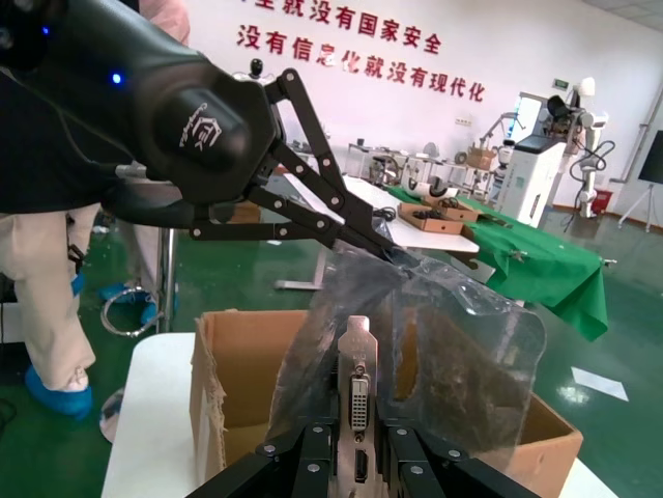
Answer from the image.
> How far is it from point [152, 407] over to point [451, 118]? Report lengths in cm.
I'd say 739 cm.
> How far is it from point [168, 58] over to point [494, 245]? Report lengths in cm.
I'd say 158 cm.
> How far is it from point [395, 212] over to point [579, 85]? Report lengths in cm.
I'd say 215 cm.
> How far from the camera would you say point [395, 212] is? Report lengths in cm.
Depth: 177 cm.
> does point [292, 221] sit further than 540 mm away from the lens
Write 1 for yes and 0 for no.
0
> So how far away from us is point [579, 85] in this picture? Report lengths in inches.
Looks like 114 in.
